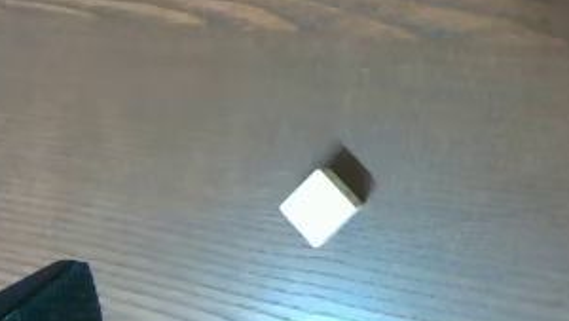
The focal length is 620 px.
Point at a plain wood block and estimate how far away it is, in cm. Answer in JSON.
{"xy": [321, 206], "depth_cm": 32.8}
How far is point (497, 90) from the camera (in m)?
0.352
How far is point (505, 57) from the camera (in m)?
0.354
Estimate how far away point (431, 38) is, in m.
0.363
